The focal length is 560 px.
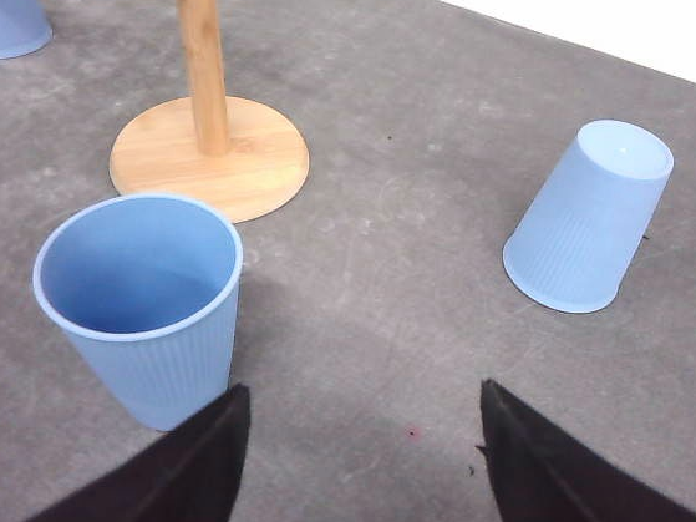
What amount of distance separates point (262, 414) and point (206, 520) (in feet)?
0.729

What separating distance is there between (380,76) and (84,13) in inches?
12.36

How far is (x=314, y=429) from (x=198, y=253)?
0.376 feet

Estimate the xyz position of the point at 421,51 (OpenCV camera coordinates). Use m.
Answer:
(0.079, -0.224, 0.604)

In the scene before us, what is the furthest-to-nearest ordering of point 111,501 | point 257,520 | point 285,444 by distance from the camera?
point 285,444, point 257,520, point 111,501

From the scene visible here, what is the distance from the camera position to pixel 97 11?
597mm

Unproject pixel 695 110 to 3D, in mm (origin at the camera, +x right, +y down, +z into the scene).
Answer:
(355, -154, 569)

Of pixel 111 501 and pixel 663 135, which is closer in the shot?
pixel 111 501

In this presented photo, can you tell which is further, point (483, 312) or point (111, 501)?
point (483, 312)

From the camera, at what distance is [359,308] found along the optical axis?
369 millimetres

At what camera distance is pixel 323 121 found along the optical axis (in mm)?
504

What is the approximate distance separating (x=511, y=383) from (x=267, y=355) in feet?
0.489

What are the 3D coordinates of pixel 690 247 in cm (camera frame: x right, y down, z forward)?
(26.7, -1.1, 43.3)

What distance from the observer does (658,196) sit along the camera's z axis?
12.83 inches

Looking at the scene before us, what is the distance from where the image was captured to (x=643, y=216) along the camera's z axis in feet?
1.083

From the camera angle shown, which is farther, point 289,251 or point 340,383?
point 289,251

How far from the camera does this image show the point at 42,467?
28.7 cm

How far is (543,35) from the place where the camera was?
2.133 feet

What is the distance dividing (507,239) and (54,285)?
0.304m

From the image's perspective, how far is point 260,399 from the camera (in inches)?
12.61

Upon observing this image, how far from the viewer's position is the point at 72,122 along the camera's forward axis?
0.473m

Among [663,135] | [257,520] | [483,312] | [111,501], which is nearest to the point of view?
[111,501]

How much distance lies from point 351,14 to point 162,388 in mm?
520
